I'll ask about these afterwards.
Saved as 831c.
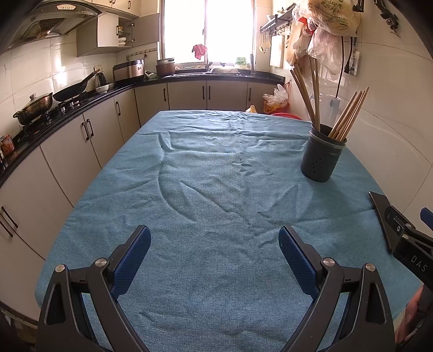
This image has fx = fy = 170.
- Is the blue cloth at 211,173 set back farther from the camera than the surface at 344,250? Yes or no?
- yes
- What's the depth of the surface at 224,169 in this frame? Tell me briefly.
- About 12.4 inches.
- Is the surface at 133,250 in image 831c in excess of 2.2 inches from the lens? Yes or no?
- yes
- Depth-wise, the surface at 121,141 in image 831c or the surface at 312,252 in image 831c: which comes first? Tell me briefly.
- The surface at 312,252 in image 831c.
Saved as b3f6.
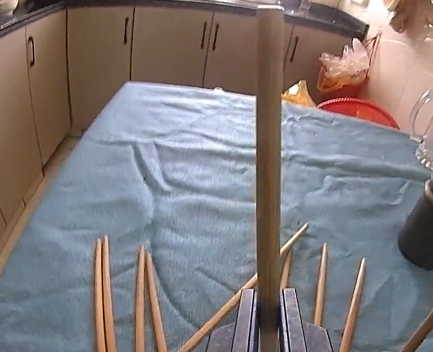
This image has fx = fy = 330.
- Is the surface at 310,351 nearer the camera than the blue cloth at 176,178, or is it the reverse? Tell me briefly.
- The surface at 310,351 is closer to the camera.
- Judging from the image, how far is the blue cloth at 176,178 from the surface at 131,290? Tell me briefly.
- Around 6.5 inches.
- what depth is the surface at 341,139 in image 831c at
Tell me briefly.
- It's about 9.9 inches away.
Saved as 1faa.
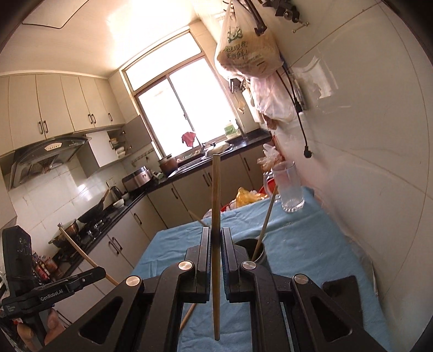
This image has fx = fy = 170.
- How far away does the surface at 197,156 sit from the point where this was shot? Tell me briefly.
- 81.4 inches.
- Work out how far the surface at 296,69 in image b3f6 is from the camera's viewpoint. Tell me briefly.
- 58.0 inches or so.
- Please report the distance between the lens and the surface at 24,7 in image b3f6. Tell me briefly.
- Close to 46.5 inches.
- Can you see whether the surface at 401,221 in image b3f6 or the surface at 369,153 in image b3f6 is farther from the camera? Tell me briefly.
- I think the surface at 369,153 in image b3f6.
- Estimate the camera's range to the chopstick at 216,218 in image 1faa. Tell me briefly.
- Looks like 4.5 inches.
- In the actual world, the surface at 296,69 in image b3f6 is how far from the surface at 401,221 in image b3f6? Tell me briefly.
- That's roughly 48.4 inches.
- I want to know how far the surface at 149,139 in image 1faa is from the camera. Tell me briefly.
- Maybe 83.1 inches.
